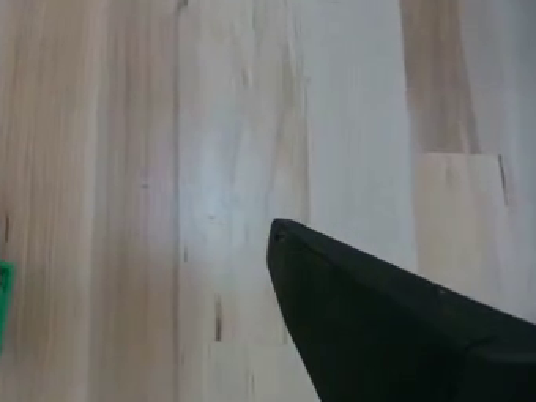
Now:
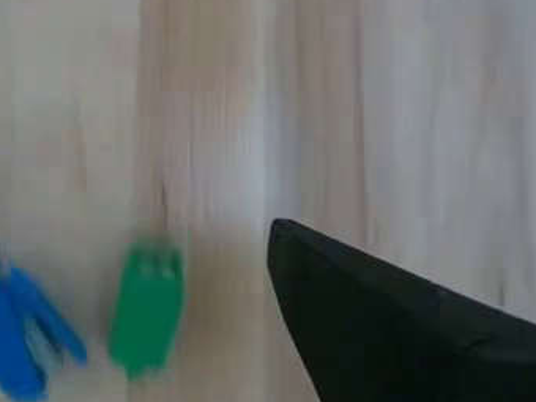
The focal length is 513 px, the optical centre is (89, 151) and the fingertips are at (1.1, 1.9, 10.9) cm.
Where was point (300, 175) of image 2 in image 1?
[124, 205]
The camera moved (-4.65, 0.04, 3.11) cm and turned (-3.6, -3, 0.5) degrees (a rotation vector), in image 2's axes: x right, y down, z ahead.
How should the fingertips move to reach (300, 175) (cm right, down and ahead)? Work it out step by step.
In image 1: (124, 205)
Lens distortion: small
With the camera's turn undone = (124, 205) rotated by (3.6, 3, -0.5) degrees = (151, 172)
Shift in x = 151 − 300 = -149 px
Pixels from centre = 151 − 89 = 62 px
Depth = (focal length × move right − pixels from centre × move ahead) / shift = (513 × (-4.65) − 62 × 3.11) / (-149) = (-2385.45 − 192.82) / (-149) = -2578.27 / (-149) = 17.3 cm
Right of the camera = (x − centre x) × depth / focal length = (300 − 89) × 17.3 / 513 = 7.1 cm
Down from the camera = (y − centre y) × depth / focal length = (175 − 151) × 17.3 / 513 = 0.8 cm
From the fingertips = (right, down, depth) − fingertips = (7.1, 0.8, 17.3) − (1.1, 1.9, 10.9) = (6.0, -1.1, 6.4) cm
If I closed now, would that point be between the fingertips? no
